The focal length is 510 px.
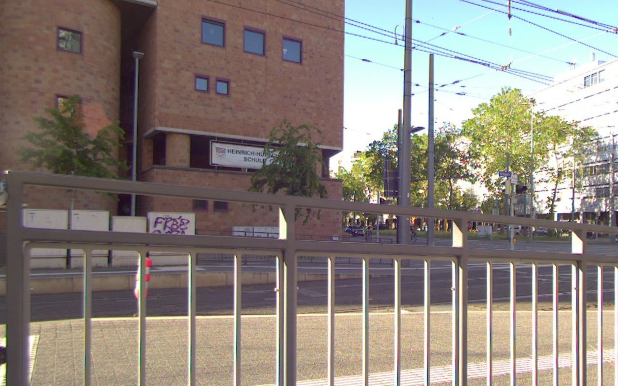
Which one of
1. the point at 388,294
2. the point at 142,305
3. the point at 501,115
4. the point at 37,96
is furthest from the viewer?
the point at 501,115

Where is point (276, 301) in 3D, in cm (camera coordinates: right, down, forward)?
(-54, 180, 876)

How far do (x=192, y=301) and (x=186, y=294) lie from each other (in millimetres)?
698

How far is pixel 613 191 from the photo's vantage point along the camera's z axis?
67.5 m

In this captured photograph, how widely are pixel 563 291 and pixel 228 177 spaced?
23569 mm

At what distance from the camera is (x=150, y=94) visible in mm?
29616

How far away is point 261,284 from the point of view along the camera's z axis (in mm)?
11564

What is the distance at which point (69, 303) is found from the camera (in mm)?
8576

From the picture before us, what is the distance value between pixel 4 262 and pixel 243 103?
68.1 ft

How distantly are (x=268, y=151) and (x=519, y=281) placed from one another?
2257cm

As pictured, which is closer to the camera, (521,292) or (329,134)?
(521,292)

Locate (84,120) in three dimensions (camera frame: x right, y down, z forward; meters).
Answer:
(-11.46, -3.54, 27.77)

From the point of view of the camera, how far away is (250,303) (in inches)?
337

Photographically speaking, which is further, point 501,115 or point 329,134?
point 501,115

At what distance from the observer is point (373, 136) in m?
71.6

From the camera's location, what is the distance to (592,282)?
37.9 feet

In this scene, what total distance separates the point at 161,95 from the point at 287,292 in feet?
72.1

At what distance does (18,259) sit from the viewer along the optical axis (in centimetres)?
1236

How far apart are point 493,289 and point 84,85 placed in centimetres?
2444

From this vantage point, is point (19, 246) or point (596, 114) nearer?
point (19, 246)

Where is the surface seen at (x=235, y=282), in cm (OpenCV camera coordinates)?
(-162, 193, 1153)

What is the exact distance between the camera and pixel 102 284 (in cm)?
1052

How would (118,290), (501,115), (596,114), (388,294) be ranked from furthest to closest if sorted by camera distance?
(596,114) > (501,115) > (118,290) > (388,294)
